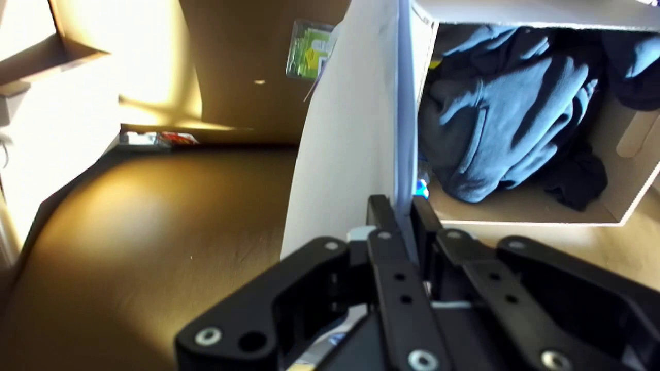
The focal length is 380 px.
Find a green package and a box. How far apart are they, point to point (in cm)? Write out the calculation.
Green package: at (312, 52), depth ≈ 65.4 cm
Box: at (542, 218), depth ≈ 66.4 cm
Difference in the image plane ≈ 49.5 cm
Depth difference = 66.4 − 65.4 = 1.0 cm
Total distance = √(difference in the image plane² + depth difference²) = √(49.5² + 1.0²) = 49.5 cm
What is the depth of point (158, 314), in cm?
49.8
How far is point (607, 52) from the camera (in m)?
0.537
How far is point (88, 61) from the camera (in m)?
0.563
